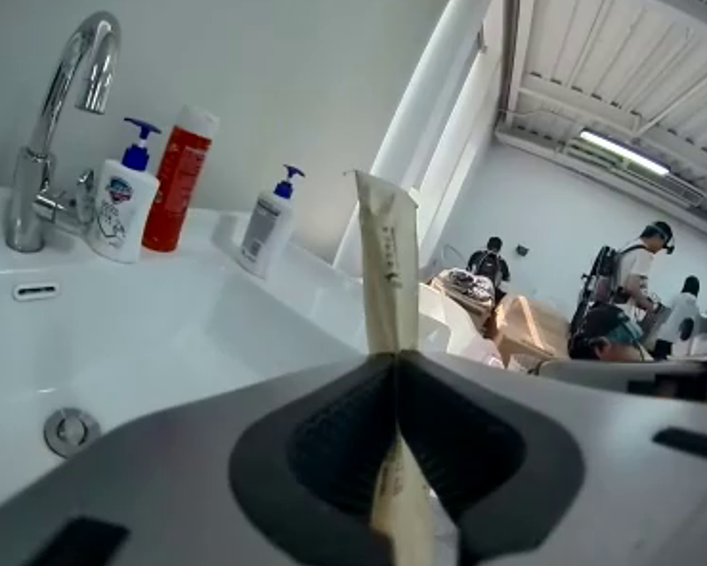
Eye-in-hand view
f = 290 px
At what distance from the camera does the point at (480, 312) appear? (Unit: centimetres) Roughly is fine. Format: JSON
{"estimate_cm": 204}
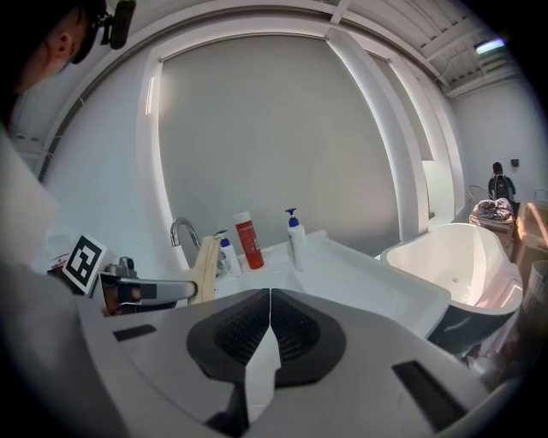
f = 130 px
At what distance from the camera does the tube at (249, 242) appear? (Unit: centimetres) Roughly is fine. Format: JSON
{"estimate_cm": 46}
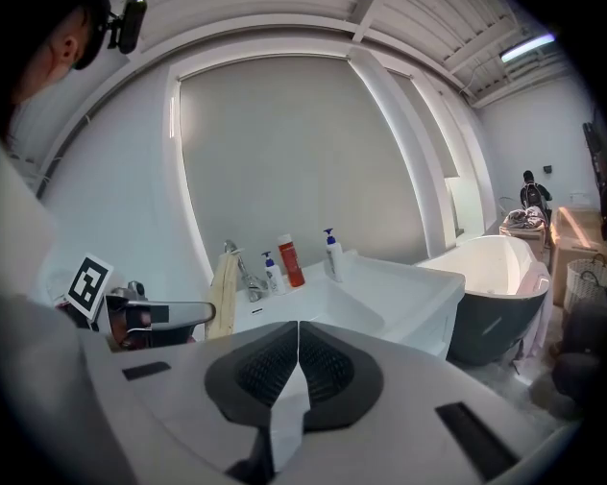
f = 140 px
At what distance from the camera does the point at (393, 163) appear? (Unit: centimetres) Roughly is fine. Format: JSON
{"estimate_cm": 91}
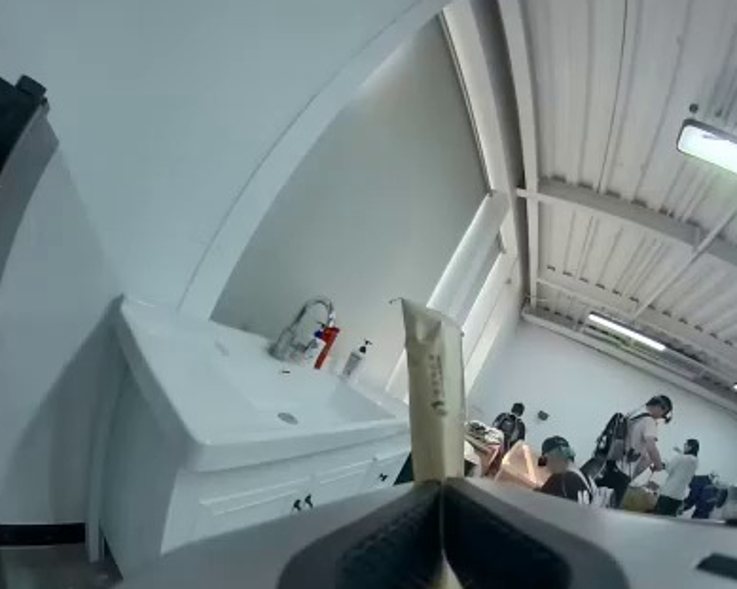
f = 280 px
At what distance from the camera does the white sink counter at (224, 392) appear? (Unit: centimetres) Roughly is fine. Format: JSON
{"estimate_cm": 60}
